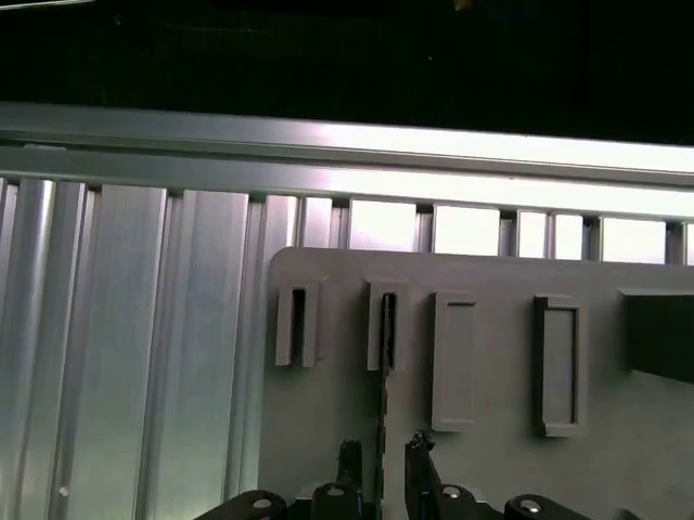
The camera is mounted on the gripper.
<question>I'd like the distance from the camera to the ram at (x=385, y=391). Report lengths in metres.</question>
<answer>0.180</answer>
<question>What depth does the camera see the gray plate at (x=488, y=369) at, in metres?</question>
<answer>0.191</answer>
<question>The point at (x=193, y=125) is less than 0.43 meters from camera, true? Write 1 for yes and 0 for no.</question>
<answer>1</answer>
